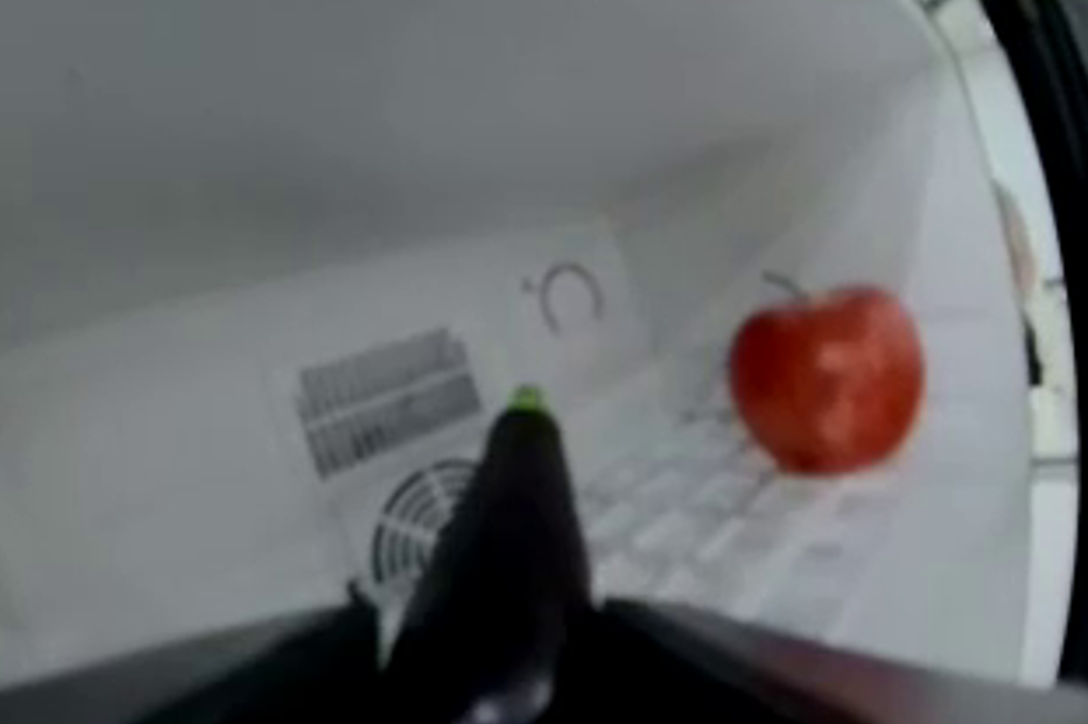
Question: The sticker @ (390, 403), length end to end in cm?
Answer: Roughly 8.5 centimeters.

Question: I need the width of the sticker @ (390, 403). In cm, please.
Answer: 4.6 centimeters

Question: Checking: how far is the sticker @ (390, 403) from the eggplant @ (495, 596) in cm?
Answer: Roughly 15.0 centimeters.

